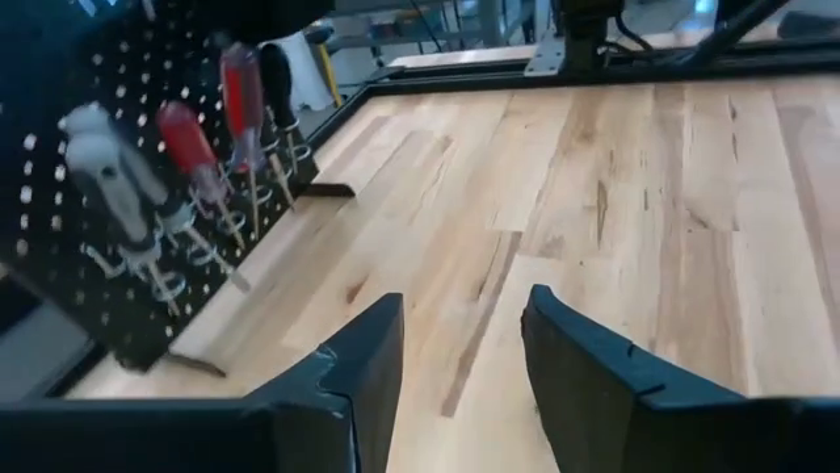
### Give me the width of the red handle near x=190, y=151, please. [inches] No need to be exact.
1in wide.

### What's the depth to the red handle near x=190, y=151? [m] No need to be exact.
It's roughly 0.31m from the lens.

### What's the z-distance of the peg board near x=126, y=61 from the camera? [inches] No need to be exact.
Somewhere near 13in.

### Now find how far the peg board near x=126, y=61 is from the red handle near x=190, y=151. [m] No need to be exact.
I get 0.11m.

